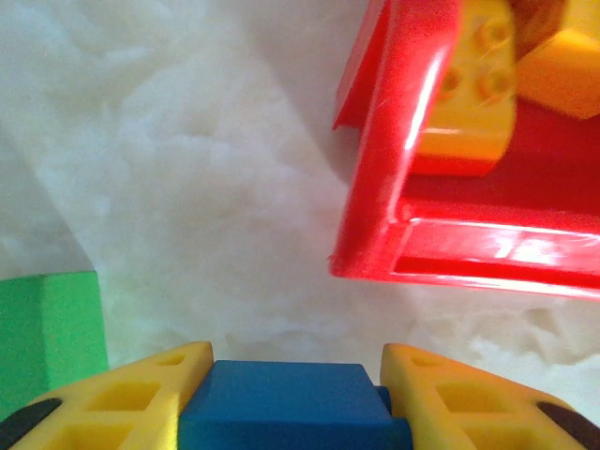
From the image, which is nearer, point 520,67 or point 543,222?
point 543,222

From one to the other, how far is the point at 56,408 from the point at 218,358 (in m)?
0.066

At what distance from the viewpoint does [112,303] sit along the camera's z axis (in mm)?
124

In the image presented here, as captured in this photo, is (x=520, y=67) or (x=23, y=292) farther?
(x=520, y=67)

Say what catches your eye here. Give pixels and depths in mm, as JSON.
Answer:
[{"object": "green brick", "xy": [48, 327], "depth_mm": 93}, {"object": "blue brick", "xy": [281, 408], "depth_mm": 72}, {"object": "red tray", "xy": [370, 187], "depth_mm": 76}]

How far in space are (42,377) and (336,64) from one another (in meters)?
0.133

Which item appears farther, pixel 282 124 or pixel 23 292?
pixel 282 124

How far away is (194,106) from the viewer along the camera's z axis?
0.131m

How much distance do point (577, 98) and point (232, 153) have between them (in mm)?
119

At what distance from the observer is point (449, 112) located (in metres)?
0.112

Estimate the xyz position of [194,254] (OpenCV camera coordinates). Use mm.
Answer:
(-34, 9, 127)

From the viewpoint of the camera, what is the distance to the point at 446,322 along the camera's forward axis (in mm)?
129

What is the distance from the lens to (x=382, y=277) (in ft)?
0.317

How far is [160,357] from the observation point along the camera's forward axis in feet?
0.267

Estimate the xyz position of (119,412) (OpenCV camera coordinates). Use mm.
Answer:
(-29, 30, 60)

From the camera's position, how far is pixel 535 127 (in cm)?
13.3

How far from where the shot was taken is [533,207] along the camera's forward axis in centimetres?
13.1

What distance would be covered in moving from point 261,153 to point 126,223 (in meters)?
0.053
